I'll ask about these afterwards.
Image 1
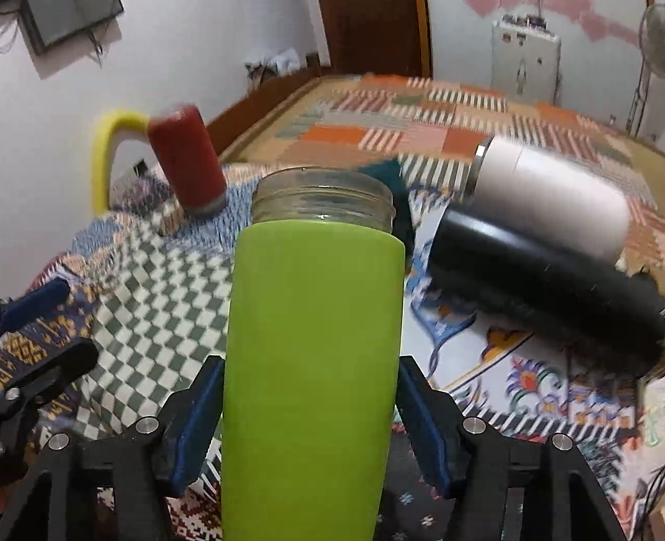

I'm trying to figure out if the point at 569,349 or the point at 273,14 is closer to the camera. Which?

point at 569,349

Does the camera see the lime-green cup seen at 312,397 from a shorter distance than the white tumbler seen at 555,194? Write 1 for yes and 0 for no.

1

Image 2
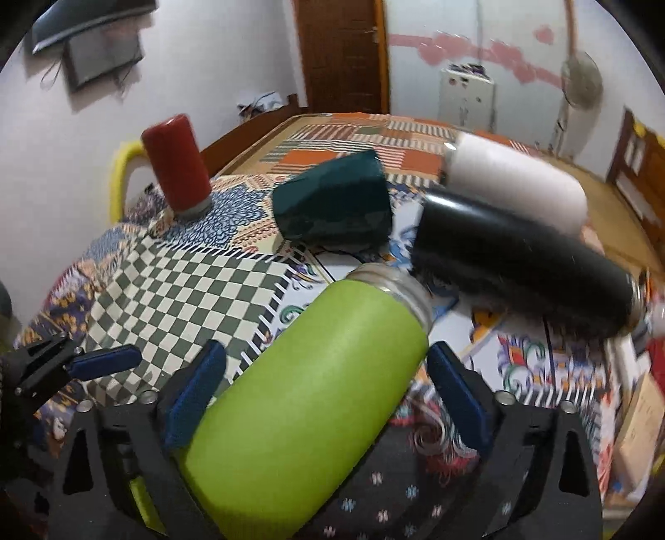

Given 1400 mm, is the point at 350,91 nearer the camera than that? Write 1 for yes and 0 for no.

0

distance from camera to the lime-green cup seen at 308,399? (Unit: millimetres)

76

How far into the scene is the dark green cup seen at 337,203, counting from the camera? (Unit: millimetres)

173

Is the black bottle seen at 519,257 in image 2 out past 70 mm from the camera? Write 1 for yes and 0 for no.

1

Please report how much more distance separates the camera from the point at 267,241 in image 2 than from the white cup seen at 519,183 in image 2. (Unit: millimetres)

88

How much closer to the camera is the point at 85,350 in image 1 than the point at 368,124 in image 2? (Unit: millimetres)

861

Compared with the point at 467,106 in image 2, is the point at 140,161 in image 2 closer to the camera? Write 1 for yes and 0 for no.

1

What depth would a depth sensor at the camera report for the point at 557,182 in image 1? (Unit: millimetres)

186

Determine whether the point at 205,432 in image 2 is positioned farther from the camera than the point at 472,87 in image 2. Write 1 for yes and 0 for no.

0

